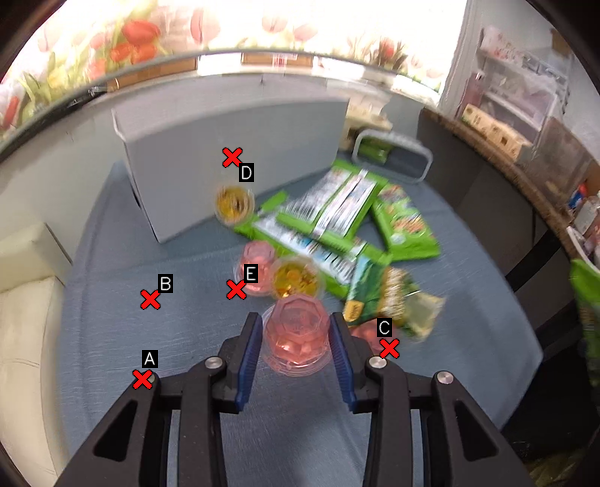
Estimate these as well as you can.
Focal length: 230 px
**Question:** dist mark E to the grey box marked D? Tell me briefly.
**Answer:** Close to 13.1 centimetres.

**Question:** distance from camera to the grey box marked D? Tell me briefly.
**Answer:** Estimated at 21.2 centimetres.

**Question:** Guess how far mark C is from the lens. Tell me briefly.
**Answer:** 14.8 centimetres.

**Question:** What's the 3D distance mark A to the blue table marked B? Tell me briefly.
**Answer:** It comes to 13.7 centimetres.

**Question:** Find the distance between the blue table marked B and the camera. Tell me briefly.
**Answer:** It's about 17.5 centimetres away.

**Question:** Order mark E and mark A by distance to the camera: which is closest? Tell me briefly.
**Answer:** Pretty sure it's mark A.

